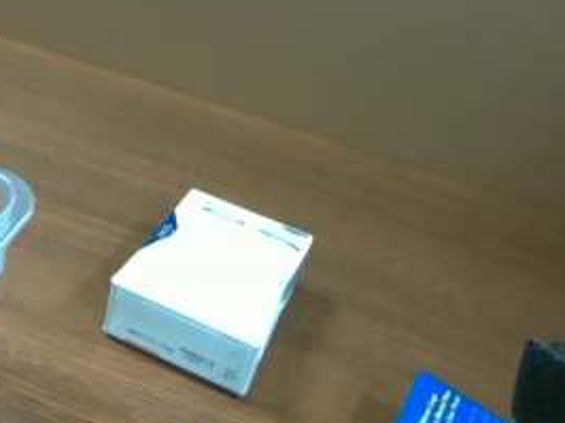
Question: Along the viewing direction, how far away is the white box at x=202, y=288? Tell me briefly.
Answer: The range from the camera to the white box at x=202, y=288 is 34.5 cm.

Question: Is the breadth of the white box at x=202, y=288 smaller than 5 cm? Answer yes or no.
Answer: No.

